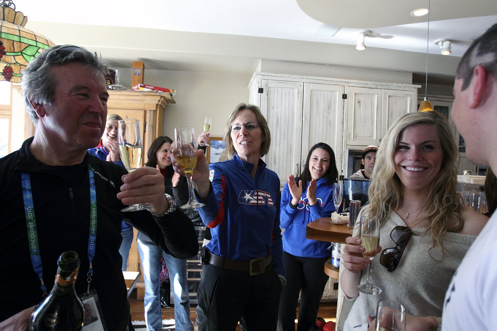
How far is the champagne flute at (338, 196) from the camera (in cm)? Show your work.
Opposite edges: (337, 183), (337, 212)
Physical size ≈ 24.8 cm
Size in pixels = 212 - 183 = 29 px
Focal length ≈ 300 px
Depth = focal length · physical size / size in pixels = 300 · 24.8 / 29 = 256.6 cm
